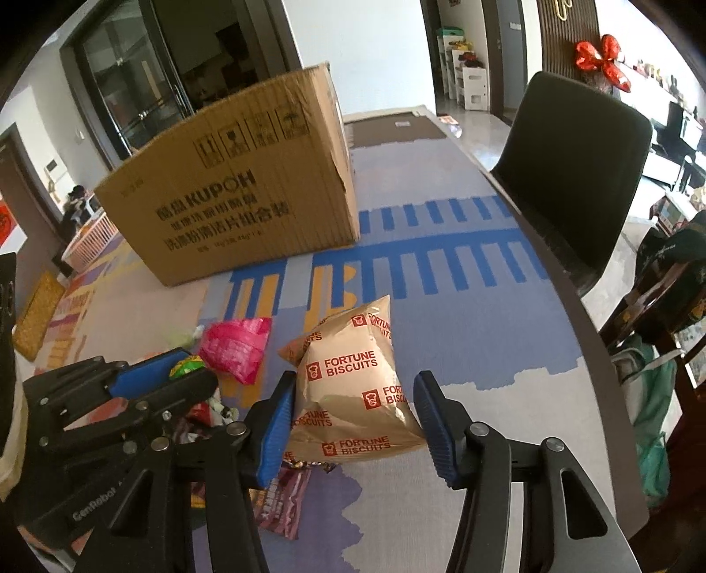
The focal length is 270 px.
| the surface at [433, 441] camera distance | 8.3 cm |
| farther object (the surface at [556, 338] | the surface at [468, 127]) | the surface at [468, 127] |
| the surface at [468, 366]-the surface at [264, 252] closer to camera | the surface at [468, 366] |
| the surface at [142, 442] depth value | 7.3 cm |
